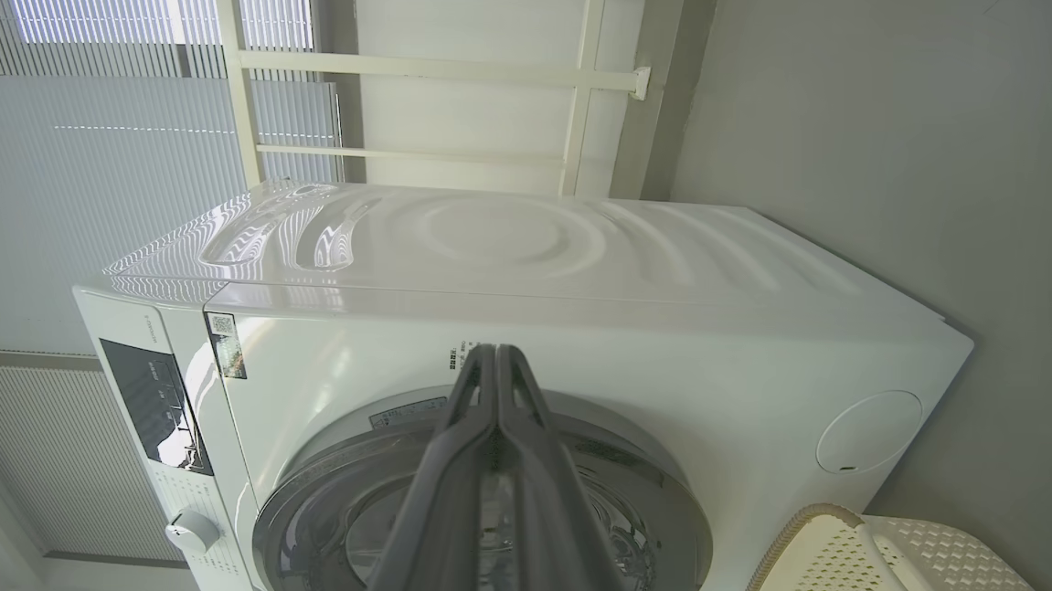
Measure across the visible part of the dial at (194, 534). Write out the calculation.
True size ~ 5.3 cm
Edges: (174, 515), (209, 548)
Apparent size = sqrt((209 - 174)**2 + (548 - 515)**2) = 48 px
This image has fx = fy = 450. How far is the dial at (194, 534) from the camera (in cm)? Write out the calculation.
Distance = focal length * true size / apparent size = 450 * 5.3 / 48 = 49.7 cm
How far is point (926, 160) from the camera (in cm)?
44.4
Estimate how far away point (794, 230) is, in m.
0.634
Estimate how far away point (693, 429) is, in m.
0.438
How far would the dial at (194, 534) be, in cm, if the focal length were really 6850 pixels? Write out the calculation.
Distance = focal length * true size / apparent size = 6850 * 5.3 / 48 = 756.4 cm
